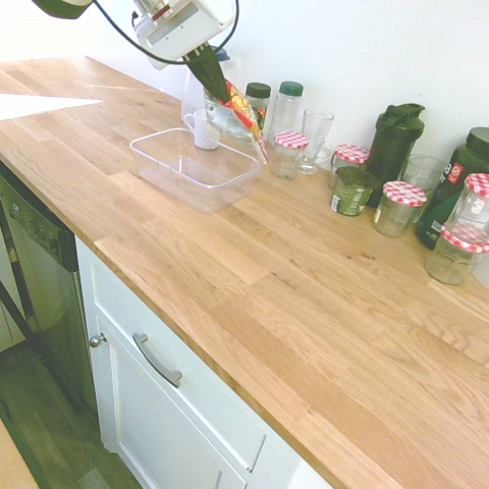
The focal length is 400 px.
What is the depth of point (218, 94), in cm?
66.2
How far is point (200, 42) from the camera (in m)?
0.596
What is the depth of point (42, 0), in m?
0.494
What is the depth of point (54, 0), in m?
0.499
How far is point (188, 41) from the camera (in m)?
0.607
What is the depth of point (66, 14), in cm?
52.2
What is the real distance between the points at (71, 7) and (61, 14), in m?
0.016
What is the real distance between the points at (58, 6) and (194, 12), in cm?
18.1
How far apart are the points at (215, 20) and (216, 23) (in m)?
0.004
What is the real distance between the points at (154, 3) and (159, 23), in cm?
5.4
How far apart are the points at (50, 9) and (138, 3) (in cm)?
13.1
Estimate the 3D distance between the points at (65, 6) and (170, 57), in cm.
19.0
